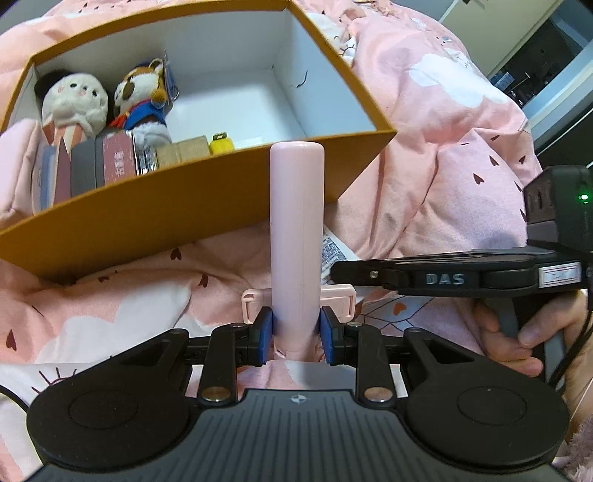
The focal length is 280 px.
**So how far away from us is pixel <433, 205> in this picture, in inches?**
10.2 in

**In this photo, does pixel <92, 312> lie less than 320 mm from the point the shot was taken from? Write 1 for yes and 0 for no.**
1

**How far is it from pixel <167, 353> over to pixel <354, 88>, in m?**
0.226 m

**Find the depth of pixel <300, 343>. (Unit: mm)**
134 mm

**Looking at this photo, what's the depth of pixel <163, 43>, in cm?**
21.4 cm

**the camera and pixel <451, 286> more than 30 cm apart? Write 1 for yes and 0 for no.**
0

